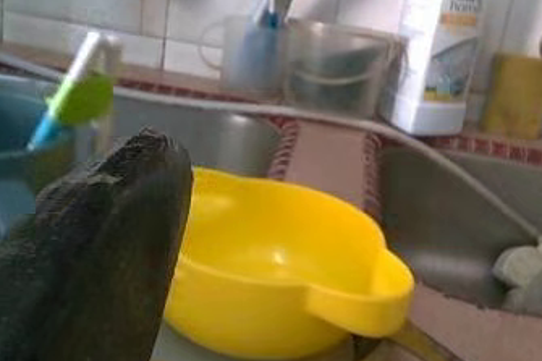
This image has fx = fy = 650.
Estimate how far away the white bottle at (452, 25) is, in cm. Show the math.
Actual size ~ 8.3 cm
Opposite edges: (402, 13), (480, 32)
Apparent size = sqrt((480 - 402)**2 + (32 - 13)**2) = 80 px
Depth = focal length * actual size / apparent size = 650 * 8.3 / 80 = 67.4 cm
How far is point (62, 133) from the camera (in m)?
0.278
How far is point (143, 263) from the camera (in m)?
0.081
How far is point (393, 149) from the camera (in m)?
0.675
